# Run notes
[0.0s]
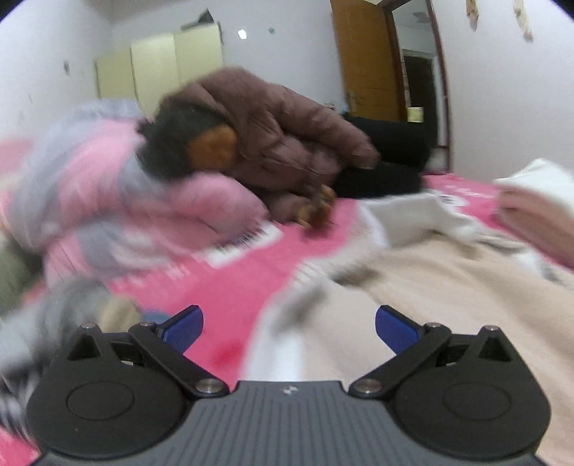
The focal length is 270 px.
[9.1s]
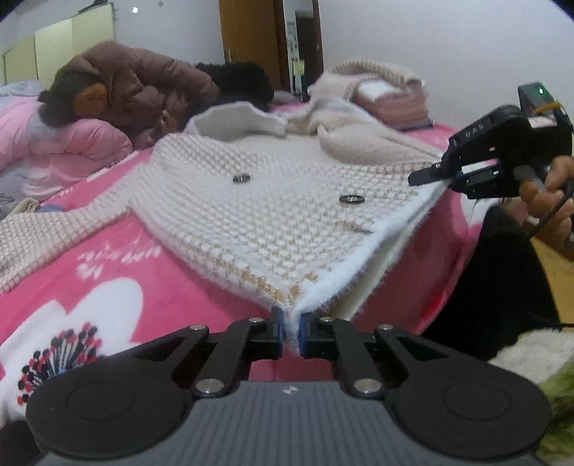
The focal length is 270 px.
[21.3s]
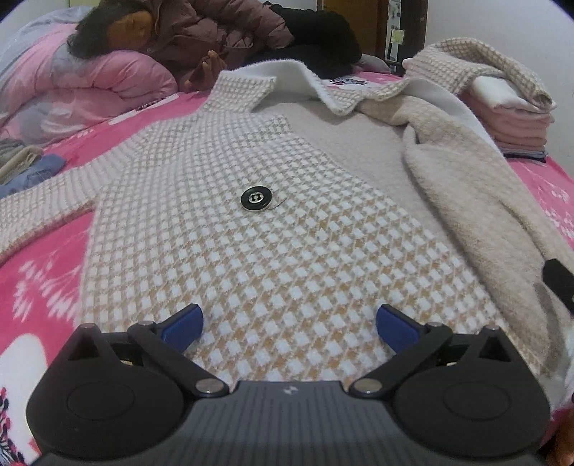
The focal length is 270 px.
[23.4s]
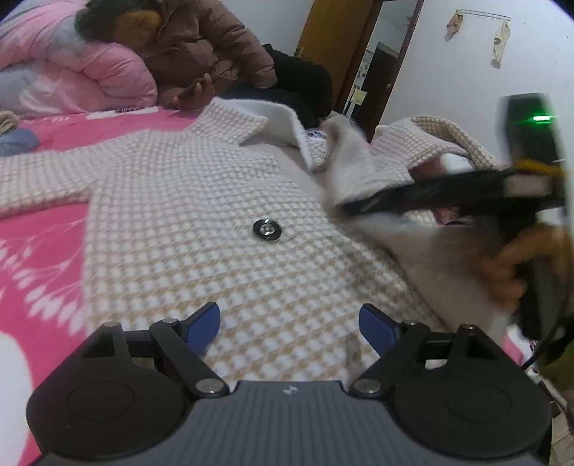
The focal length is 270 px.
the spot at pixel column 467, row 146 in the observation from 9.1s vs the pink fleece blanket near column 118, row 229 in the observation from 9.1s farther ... the pink fleece blanket near column 118, row 229 in the observation from 9.1s
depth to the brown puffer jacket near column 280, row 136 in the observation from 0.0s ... 700mm
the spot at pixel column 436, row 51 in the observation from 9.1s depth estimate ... 1023mm
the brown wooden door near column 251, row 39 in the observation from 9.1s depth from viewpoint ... 1952mm
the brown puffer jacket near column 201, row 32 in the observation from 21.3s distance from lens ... 561mm
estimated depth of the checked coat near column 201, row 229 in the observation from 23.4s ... 224mm
